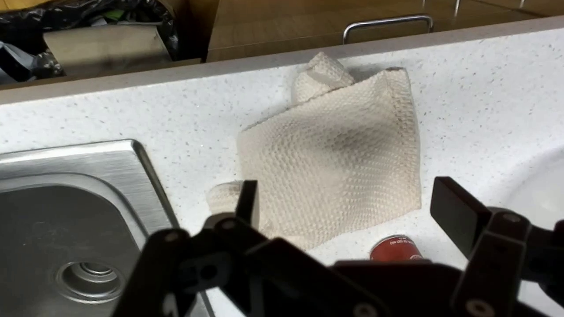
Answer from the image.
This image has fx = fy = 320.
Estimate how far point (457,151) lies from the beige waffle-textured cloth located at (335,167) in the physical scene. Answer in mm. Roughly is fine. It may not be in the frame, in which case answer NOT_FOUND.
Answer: 149 millimetres
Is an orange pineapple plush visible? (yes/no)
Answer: No
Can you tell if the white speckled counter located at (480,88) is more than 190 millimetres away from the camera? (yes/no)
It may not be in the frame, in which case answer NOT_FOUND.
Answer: Yes
